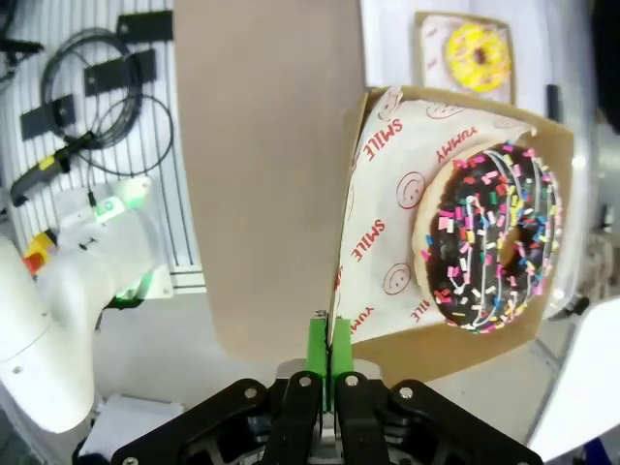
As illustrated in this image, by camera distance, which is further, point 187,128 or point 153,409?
point 153,409

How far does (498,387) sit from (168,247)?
2.031 metres

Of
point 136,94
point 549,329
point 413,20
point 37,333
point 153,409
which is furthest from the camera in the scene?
point 153,409

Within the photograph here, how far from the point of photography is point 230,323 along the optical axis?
1.722ft

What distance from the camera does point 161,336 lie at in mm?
1539

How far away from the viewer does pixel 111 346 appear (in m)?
1.549

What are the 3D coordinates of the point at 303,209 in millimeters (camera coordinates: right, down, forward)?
(-10, -43, 467)

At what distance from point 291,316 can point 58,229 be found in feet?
1.724

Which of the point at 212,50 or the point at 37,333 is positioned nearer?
the point at 37,333

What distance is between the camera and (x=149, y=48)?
495 mm

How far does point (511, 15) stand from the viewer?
0.368 metres

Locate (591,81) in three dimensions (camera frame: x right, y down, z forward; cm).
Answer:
(45.3, -25.8, 38.9)

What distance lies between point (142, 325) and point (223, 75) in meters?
1.449

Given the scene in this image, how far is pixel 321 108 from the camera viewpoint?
42.2 centimetres

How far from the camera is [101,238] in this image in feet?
1.565

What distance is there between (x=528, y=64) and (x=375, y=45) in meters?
0.242

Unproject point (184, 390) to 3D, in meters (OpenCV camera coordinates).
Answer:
(-0.663, 0.782, 1.646)

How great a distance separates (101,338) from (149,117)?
1453 mm

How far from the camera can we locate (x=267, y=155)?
1.448 ft

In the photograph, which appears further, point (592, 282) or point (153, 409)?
point (153, 409)

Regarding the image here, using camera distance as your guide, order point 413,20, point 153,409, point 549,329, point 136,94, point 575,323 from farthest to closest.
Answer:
point 153,409, point 549,329, point 575,323, point 136,94, point 413,20

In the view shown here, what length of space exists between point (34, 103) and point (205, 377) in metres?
1.467

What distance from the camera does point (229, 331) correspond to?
0.530m
